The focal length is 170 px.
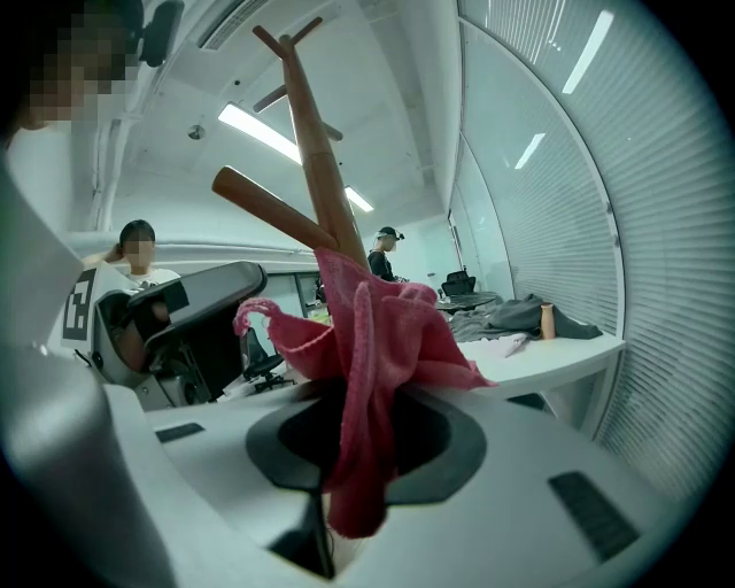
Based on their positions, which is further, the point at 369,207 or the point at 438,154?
the point at 369,207

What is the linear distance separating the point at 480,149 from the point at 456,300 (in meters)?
1.428

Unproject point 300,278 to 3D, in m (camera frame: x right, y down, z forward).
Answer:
(-1.493, -0.305, 3.390)

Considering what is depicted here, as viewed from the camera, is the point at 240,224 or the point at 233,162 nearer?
the point at 233,162

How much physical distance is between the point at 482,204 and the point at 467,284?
1095 mm

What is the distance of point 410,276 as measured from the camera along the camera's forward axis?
399.7 centimetres

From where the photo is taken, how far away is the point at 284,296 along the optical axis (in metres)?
2.953

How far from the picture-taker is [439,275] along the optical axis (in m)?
3.784

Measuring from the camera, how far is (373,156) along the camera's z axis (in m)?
2.410

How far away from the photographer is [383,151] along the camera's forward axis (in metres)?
2.316

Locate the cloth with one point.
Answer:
(368, 345)

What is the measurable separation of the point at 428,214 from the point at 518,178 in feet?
10.828

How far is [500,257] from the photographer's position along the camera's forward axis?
130.3cm

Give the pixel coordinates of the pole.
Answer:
(316, 149)

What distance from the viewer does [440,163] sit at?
2.281 metres

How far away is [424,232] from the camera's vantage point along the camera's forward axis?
12.468 feet

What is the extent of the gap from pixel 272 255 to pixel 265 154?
1447 millimetres

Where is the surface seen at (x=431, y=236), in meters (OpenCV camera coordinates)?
(1.350, -1.324, 3.760)

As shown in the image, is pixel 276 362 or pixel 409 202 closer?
pixel 276 362
